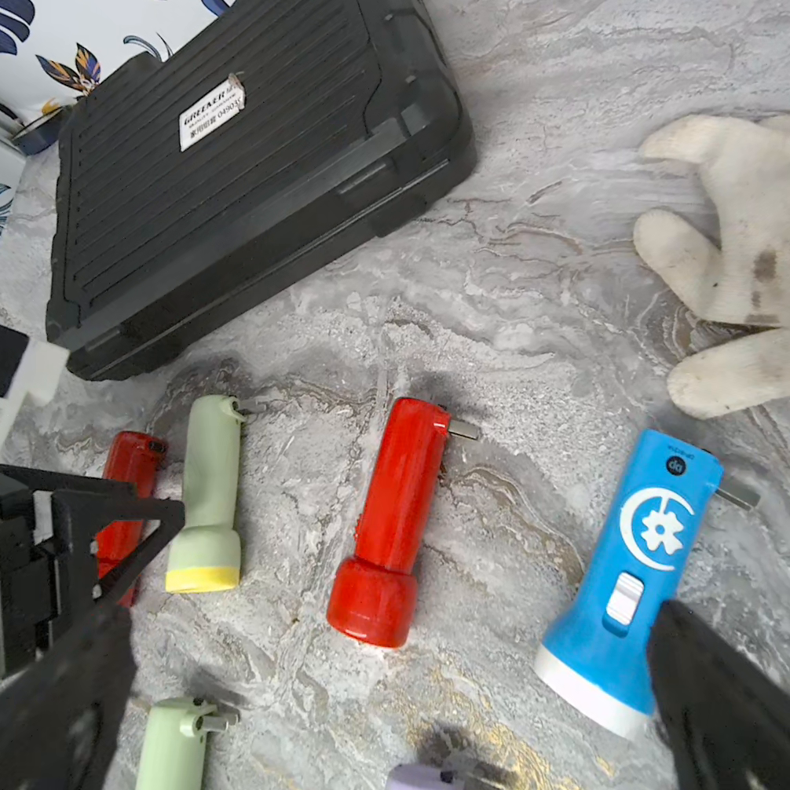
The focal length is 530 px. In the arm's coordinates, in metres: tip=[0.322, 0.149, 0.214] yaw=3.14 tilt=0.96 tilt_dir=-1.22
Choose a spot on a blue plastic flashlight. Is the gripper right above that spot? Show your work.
Blue plastic flashlight: pixel (635, 567)
Where the gripper would land: (567, 606)
Offset right in the picture ≈ 0.032 m
Offset up in the picture ≈ 0.015 m
Picture right, in the arm's axes = (cos(yaw), sin(yaw)) = (cos(3.14), sin(3.14)) = (-1.000, 0.002)
Picture up, in the arm's axes = (-sin(yaw), cos(yaw)) = (-0.002, -1.000)
Move = offset right · picture right + offset up · picture up = 0.032 · (-1.000, 0.002) + 0.015 · (-0.002, -1.000) = (-0.032, -0.015) m
New position = tip + move = (0.322, 0.149) + (-0.032, -0.015) = (0.290, 0.134) m
Distance to move = √((-0.032)² + (-0.015)²) = 0.035 m
Lined up (within 0.02 m)? 0.035 ≥ 0.02, so no
